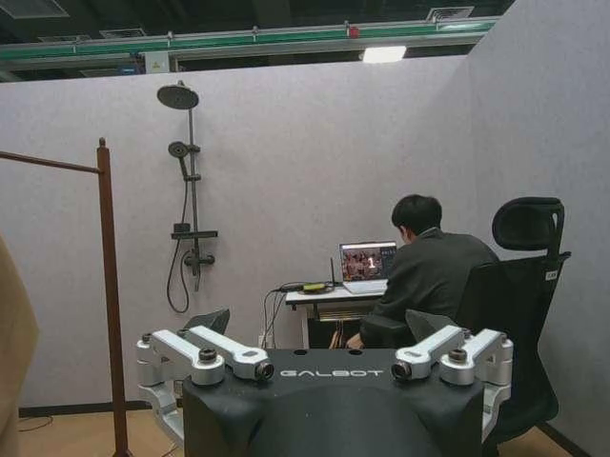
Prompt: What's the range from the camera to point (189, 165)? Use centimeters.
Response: 236.0 centimeters

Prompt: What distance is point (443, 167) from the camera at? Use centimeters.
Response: 236.5 centimeters

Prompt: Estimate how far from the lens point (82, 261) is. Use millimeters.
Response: 2368 millimeters

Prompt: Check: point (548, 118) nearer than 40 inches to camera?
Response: no

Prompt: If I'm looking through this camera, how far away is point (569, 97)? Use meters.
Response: 1.511 meters

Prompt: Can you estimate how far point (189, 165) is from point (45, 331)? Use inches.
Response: 54.4 inches

